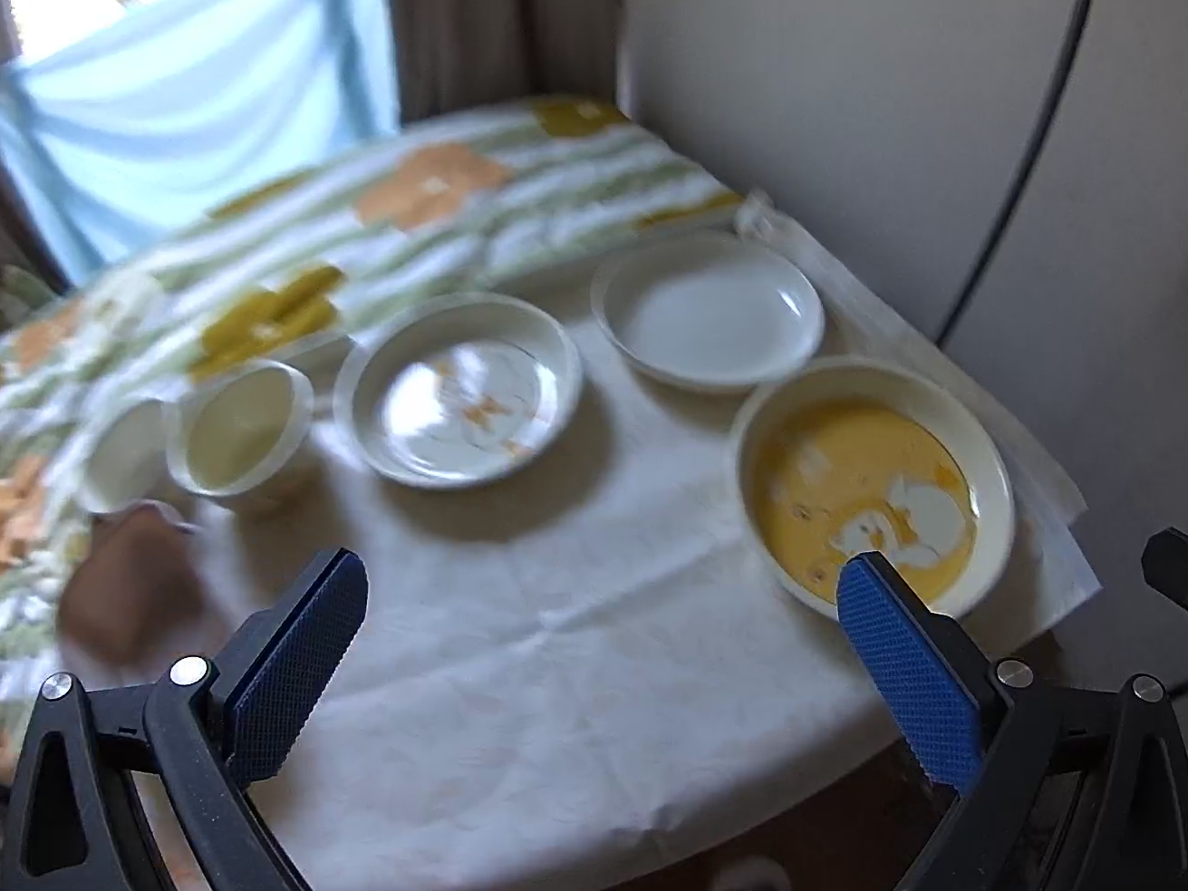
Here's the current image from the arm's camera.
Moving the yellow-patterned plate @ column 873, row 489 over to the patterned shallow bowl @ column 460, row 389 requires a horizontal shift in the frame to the left.
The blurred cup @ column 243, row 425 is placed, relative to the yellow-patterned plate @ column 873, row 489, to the left in this shot.
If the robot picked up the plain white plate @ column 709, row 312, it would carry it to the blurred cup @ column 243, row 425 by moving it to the left in the frame.
